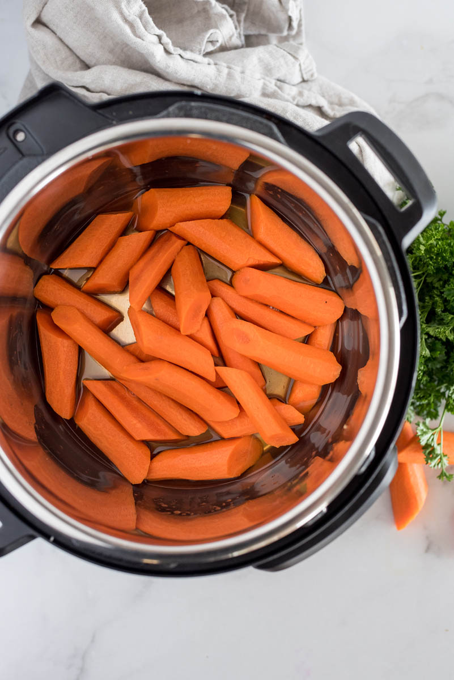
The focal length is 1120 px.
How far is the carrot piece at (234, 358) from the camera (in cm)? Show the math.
Edge pixels: (218, 297), (262, 389)
Real span ~ 6.3 cm
Apparent span = sqrt((262 - 218)**2 + (389 - 297)**2) = 102 px
Depth = focal length * real span / apparent span = 1120 * 6.3 / 102 = 69.2 cm
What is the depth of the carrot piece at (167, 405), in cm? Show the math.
Edge pixels: (121, 378), (198, 435)
Real span ~ 6.0 cm
Apparent span = sqrt((198 - 121)**2 + (435 - 378)**2) = 96 px
Depth = focal length * real span / apparent span = 1120 * 6.0 / 96 = 70.0 cm
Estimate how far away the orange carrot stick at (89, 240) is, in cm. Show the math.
Edge pixels: (50, 267), (132, 213)
Real span ~ 6.0 cm
Apparent span = sqrt((132 - 50)**2 + (267 - 213)**2) = 98 px
Depth = focal length * real span / apparent span = 1120 * 6.0 / 98 = 68.6 cm
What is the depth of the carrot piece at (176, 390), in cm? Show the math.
Edge pixels: (133, 363), (235, 417)
Real span ~ 7.0 cm
Apparent span = sqrt((235 - 133)**2 + (417 - 363)**2) = 115 px
Depth = focal length * real span / apparent span = 1120 * 7.0 / 115 = 68.2 cm
